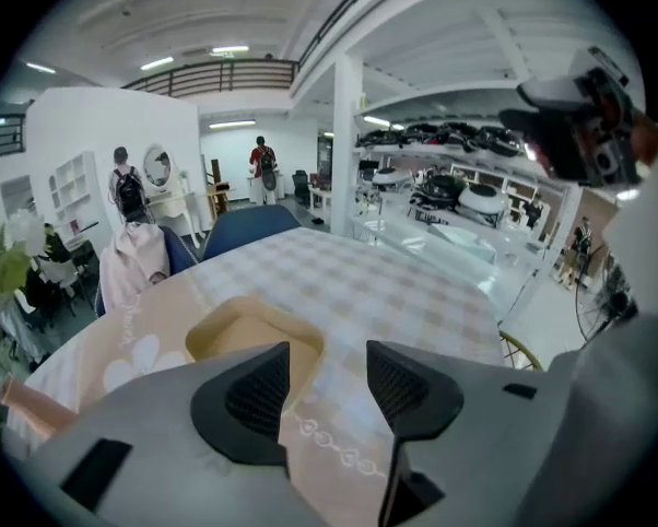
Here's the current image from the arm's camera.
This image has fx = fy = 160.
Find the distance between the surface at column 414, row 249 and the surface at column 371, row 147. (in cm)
104.2 centimetres or so.
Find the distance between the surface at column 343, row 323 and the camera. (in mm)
Approximately 245 millimetres.
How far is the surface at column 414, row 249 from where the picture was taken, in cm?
Looks like 133.6 centimetres.
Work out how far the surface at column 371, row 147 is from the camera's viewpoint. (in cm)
It's about 135.1 centimetres away.
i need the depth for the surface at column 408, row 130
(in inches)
Somewhere near 41.2 inches.
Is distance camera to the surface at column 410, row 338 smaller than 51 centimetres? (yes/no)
Yes.
